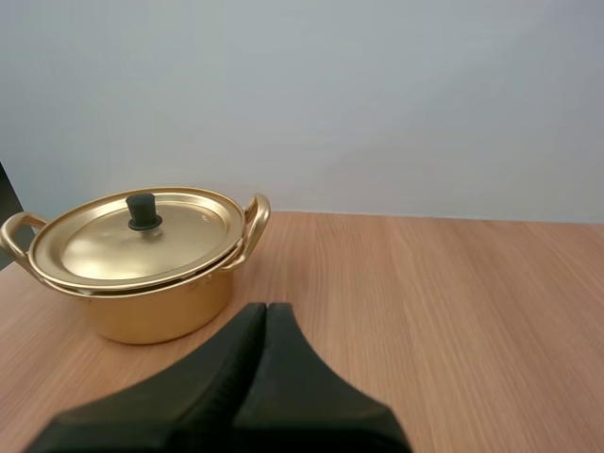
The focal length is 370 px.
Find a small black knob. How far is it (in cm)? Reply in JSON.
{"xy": [142, 210], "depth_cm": 29.1}
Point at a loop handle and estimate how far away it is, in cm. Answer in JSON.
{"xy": [257, 217], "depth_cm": 30.2}
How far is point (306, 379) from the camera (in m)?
0.069
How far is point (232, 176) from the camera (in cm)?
48.9
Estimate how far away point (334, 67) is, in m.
0.412
